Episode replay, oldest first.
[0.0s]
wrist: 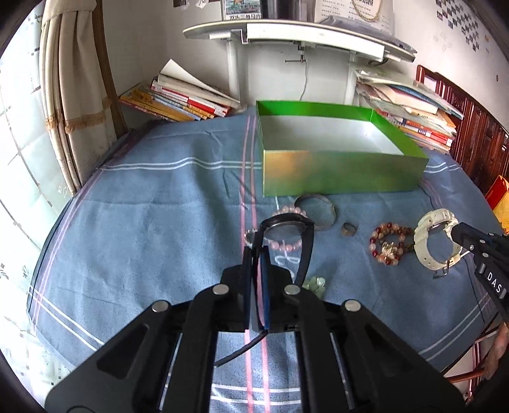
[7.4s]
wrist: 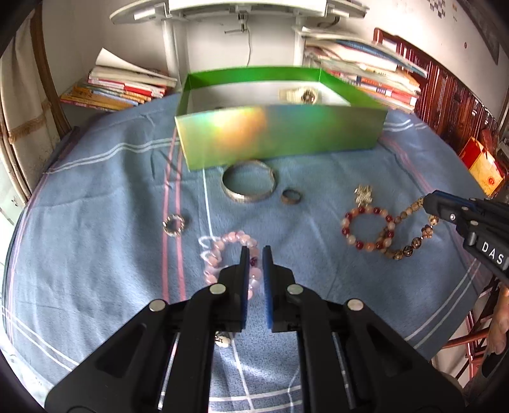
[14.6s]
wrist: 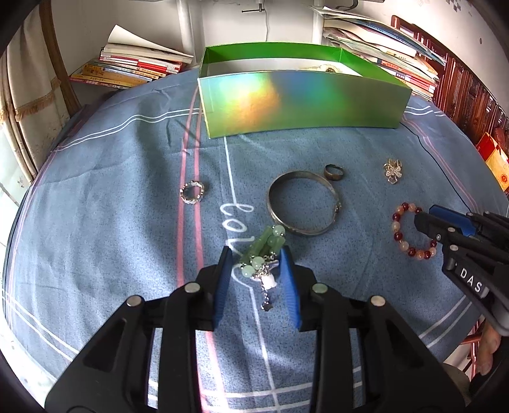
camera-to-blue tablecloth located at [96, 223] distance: 0.15 m
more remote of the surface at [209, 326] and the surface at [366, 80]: the surface at [366, 80]
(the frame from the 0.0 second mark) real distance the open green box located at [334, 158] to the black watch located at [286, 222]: 0.14 m
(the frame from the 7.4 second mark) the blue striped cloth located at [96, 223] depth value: 0.17 m
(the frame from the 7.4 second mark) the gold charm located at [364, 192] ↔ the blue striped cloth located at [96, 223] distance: 0.31 m
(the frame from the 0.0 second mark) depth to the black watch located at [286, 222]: 0.13 m
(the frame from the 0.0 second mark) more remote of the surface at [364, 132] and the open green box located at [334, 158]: the surface at [364, 132]
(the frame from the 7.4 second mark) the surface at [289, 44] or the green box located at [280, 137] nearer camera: the green box located at [280, 137]
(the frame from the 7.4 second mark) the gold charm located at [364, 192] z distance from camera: 0.19 m
